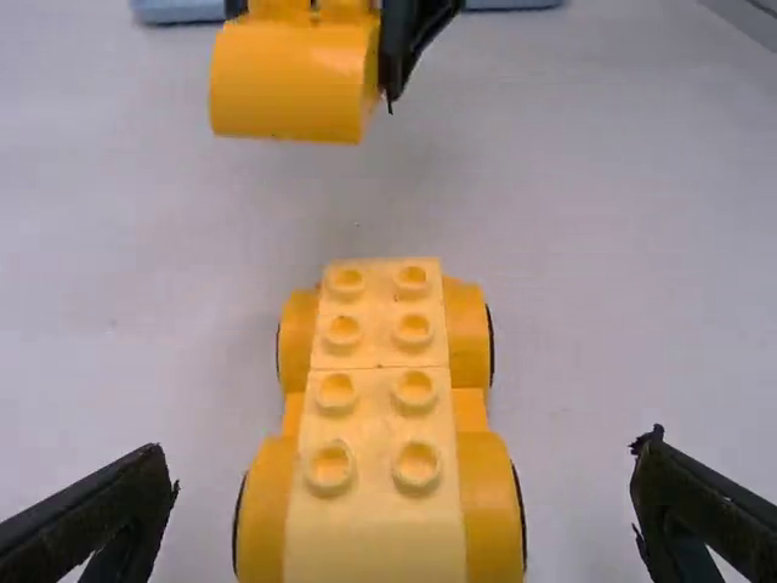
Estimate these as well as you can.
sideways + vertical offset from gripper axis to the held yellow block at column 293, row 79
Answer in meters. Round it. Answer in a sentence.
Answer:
To line the gripper up with the held yellow block at column 293, row 79 in its own frame, it should move 0.02 meters left and 0.07 meters up.
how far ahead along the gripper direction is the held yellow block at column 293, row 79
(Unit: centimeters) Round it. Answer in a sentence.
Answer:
For the fingertips to be even with the held yellow block at column 293, row 79, the arm must advance 3 centimeters.
